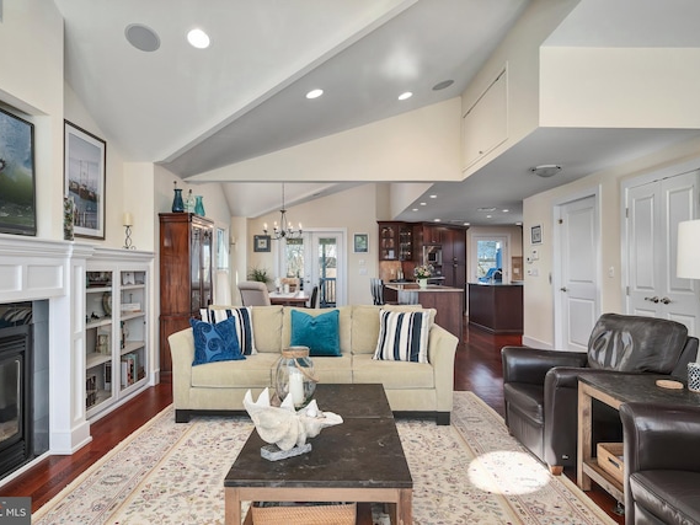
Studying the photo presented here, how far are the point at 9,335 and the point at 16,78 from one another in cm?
151

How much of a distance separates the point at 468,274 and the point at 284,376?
9037mm

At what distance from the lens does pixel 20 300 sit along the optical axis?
232 centimetres

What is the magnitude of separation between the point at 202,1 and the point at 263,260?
23.2 feet

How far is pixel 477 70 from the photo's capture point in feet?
14.4

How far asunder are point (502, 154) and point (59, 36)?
3.62m

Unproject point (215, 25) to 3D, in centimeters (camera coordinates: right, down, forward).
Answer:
(-97, -171, 292)

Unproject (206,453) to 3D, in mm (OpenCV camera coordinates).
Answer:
(-931, 1231, 2615)

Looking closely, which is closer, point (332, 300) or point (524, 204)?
point (524, 204)

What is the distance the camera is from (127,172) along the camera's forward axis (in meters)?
4.26

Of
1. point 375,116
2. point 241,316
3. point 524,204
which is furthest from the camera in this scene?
point 524,204

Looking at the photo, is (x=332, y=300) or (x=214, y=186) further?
(x=332, y=300)

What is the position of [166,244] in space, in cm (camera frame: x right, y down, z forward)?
(-203, -20, 447)

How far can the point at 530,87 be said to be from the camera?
3.24 metres

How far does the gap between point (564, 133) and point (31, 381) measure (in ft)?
13.7

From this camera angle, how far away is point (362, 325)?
3.70 meters

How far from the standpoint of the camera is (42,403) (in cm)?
263

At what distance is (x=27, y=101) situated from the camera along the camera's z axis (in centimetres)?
242

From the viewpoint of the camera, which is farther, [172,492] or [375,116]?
[375,116]

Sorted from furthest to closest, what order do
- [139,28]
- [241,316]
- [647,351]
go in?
[241,316], [139,28], [647,351]

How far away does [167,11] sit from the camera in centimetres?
276

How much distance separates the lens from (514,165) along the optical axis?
4.28 m

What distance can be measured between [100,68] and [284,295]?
14.0 feet
